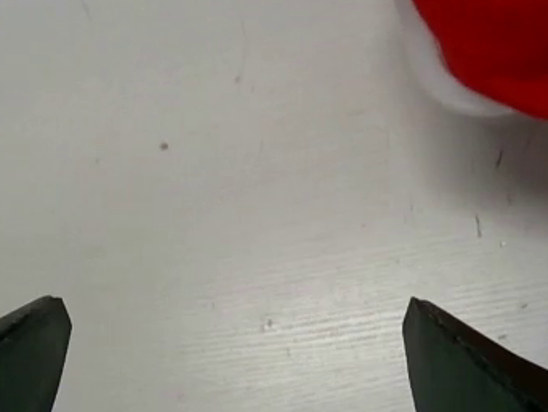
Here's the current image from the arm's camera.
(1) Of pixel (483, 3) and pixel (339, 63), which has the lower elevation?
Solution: pixel (339, 63)
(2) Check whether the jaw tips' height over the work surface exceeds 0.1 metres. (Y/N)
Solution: Y
